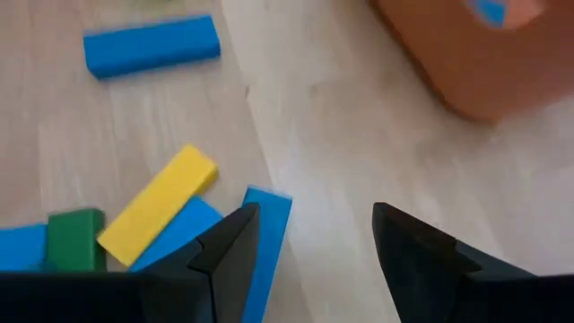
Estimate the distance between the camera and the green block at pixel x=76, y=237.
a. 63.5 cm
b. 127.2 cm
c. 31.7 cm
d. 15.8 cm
d
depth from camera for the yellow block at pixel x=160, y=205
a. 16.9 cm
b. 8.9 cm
a
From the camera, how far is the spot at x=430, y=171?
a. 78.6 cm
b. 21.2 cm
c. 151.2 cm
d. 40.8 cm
b
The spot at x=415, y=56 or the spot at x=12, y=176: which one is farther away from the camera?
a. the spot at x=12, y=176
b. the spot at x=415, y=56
b
